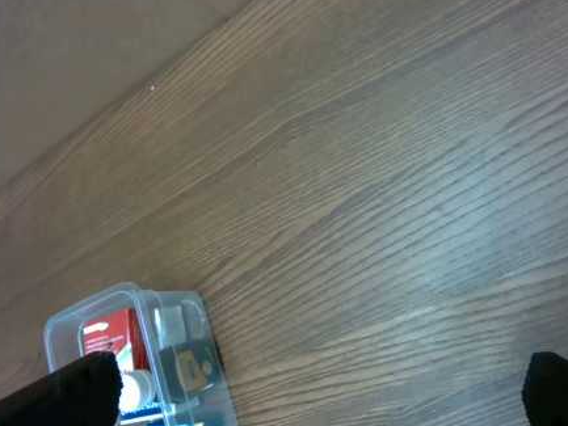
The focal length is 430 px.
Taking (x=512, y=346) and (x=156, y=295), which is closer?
(x=512, y=346)

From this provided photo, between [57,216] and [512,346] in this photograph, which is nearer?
[512,346]

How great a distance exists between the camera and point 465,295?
0.35 m

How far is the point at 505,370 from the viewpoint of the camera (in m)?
0.33

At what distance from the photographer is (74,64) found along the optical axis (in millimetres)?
498

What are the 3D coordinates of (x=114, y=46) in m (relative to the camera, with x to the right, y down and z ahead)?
(-0.187, -0.185, 0.490)

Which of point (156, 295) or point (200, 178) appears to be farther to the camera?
point (200, 178)

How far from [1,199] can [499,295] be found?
0.69 m

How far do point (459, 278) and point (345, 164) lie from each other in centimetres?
15.0

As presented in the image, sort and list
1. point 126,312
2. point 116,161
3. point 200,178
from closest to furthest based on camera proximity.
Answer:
1. point 126,312
2. point 200,178
3. point 116,161

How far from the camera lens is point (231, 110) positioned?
48.5cm

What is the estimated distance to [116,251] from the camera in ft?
1.79

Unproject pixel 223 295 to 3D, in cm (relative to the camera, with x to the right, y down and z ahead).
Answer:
(-6.4, 8.9, 46.4)

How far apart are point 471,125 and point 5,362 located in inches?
26.71

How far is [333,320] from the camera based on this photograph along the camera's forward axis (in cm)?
40.3

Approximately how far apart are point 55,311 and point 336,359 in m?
0.40

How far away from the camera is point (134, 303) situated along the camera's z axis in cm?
40.2

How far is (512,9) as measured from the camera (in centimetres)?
35.5

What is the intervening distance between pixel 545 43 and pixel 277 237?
0.977 ft

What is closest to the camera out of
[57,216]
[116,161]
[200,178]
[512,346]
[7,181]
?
[512,346]

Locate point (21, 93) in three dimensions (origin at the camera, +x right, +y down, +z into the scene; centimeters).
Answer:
(-30.2, -13.8, 51.4)

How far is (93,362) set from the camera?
0.09 meters

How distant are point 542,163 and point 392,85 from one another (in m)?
0.15
